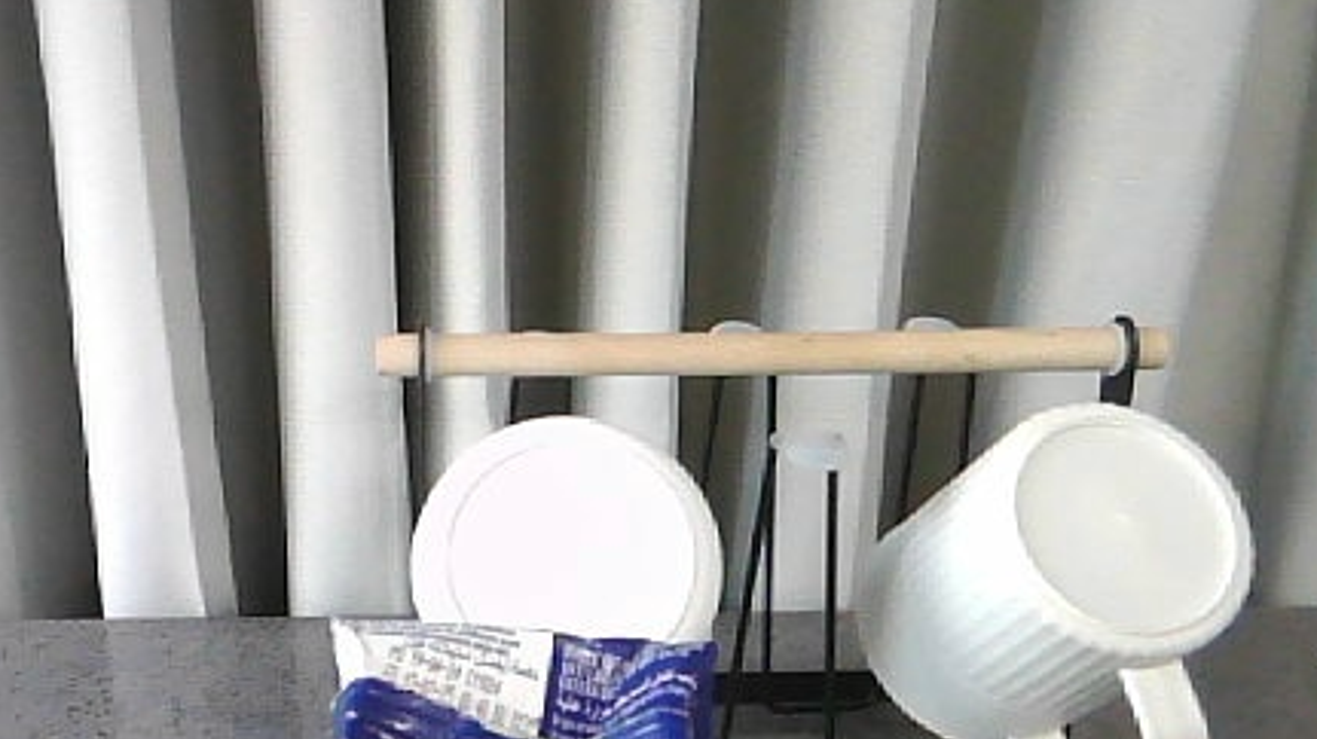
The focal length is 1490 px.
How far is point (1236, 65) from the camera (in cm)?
56.0
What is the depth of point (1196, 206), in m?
0.583
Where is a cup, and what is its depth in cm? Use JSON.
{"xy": [1080, 557], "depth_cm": 40.4}
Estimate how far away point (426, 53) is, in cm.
53.7
